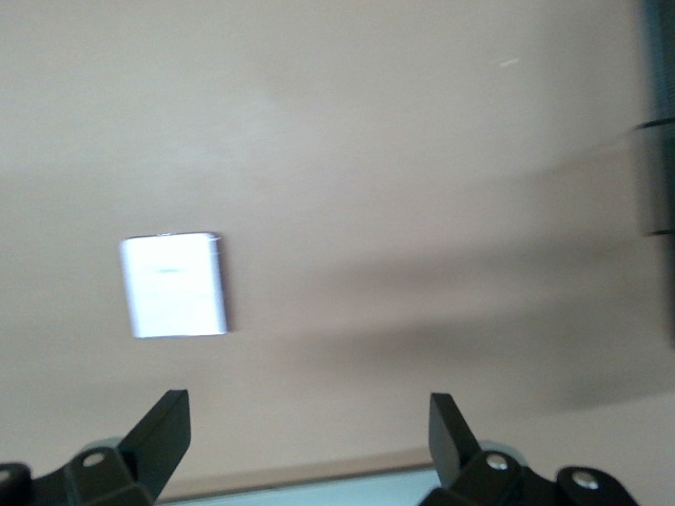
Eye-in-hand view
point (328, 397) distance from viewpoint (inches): 14.0
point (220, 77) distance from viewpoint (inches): 12.7
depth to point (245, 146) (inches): 12.9
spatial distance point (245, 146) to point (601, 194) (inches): 11.6
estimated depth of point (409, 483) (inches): 14.1
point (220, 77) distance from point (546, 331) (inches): 13.5
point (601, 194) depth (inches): 13.1
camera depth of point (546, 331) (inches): 13.6
